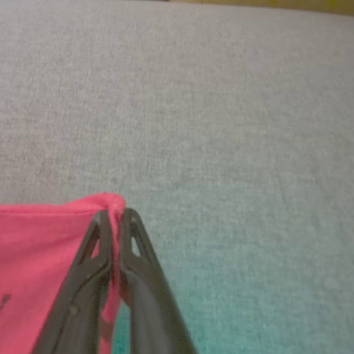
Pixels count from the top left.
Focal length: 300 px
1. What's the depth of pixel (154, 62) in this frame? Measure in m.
about 0.198m
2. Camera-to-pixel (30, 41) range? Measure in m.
about 0.193m
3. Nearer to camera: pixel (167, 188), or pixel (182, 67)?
pixel (167, 188)
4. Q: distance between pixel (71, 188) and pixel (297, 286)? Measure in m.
about 0.109m
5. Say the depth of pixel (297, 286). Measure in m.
about 0.138m
